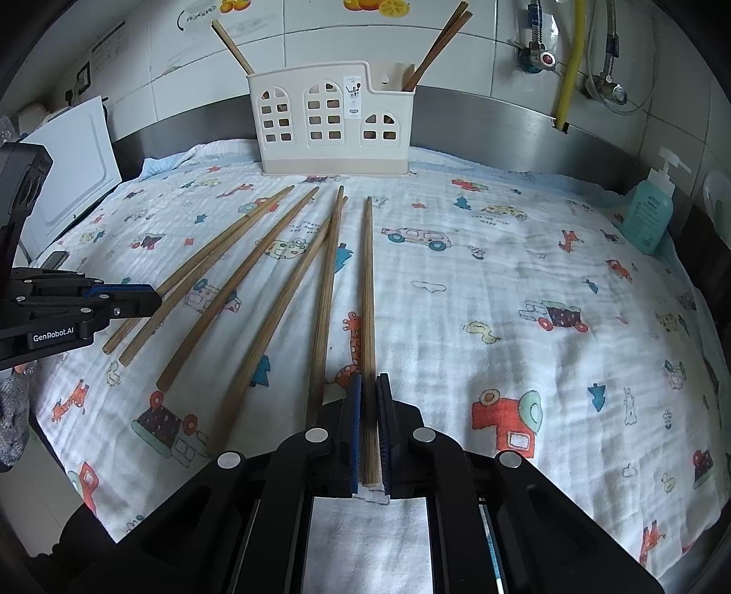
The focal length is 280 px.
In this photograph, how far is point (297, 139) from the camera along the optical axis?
0.28 meters

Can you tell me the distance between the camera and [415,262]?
194 millimetres

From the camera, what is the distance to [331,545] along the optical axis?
0.261 ft

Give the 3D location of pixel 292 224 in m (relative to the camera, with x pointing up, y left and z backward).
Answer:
(0.074, 0.062, -0.228)

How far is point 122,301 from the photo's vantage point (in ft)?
0.43

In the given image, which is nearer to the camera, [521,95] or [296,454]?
[296,454]

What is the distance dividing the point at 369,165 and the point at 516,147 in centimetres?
25.0

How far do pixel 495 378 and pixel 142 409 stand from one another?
189 mm

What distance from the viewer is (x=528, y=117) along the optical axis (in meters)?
0.30

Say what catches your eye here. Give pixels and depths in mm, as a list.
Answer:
- cloth (457, 283): 178 mm
- holder (336, 124): 261 mm

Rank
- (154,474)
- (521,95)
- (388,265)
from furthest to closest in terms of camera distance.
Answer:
1. (521,95)
2. (388,265)
3. (154,474)

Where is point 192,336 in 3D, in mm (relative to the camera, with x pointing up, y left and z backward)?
(-15, 103, -145)

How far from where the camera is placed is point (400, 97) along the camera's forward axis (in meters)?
0.23

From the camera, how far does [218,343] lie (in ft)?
0.47

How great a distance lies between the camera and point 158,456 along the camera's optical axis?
96 mm

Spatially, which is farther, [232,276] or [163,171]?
[163,171]

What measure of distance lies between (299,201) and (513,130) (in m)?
0.34

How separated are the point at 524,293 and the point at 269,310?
0.17 m
